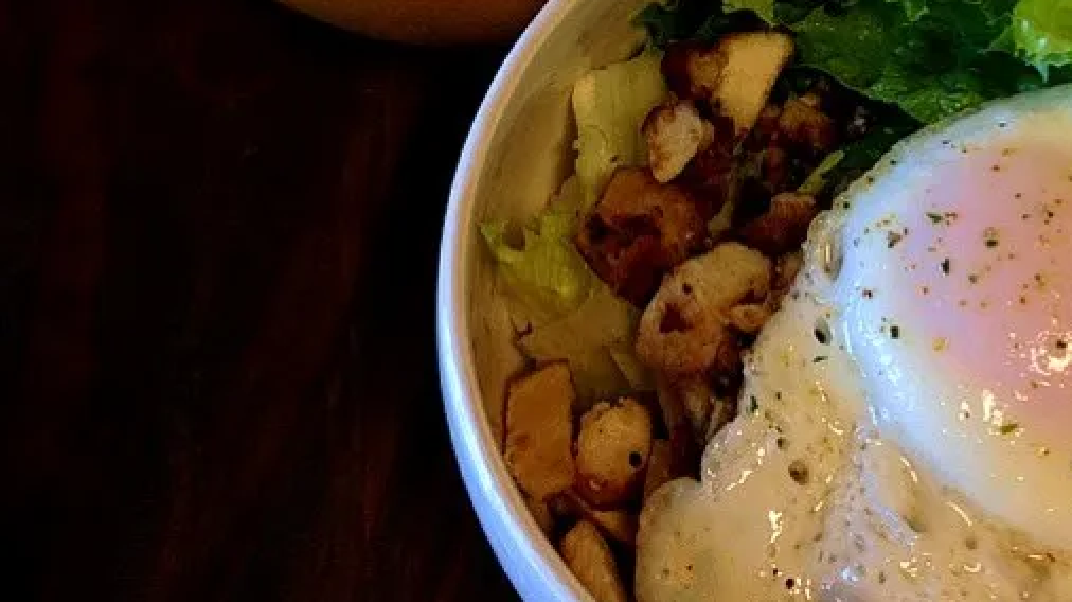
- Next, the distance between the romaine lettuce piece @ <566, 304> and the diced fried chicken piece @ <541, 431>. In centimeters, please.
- About 2.6cm.
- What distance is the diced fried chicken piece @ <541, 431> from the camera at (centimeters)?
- About 39.5cm.
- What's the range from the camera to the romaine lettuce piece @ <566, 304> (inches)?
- About 16.2in.
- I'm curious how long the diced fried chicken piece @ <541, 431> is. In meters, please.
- About 0.021m.
